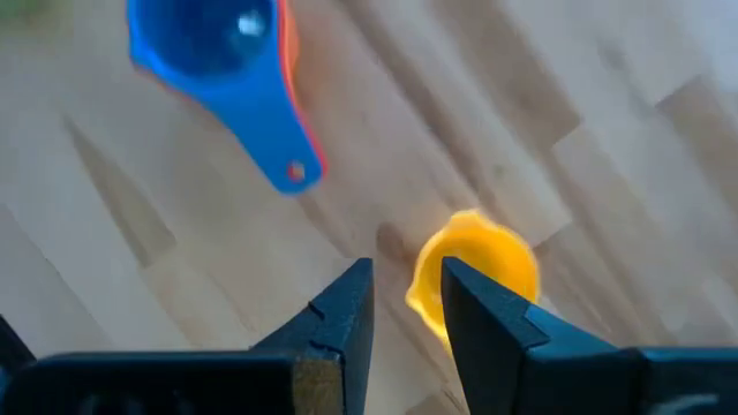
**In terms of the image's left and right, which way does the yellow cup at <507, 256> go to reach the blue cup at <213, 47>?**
Left

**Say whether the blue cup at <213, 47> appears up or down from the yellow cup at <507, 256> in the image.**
Up

